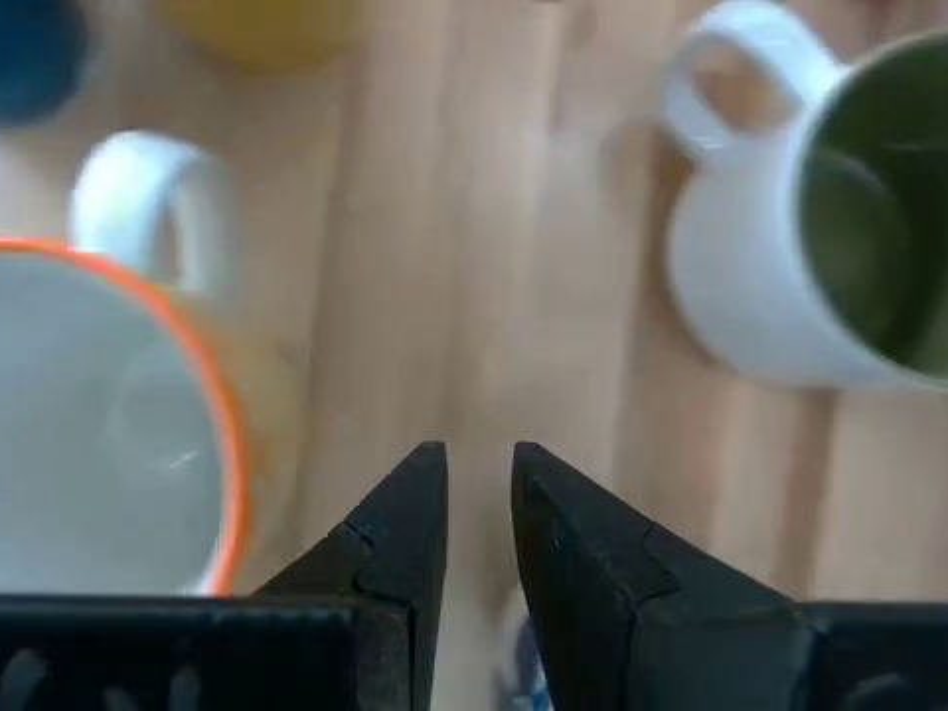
Query: gripper to the white handle near <775, 30>: go left or go right?
Result: right
Query: What depth would a depth sensor at the camera report for the white handle near <775, 30>? I need it in cm.
Result: 17.6 cm
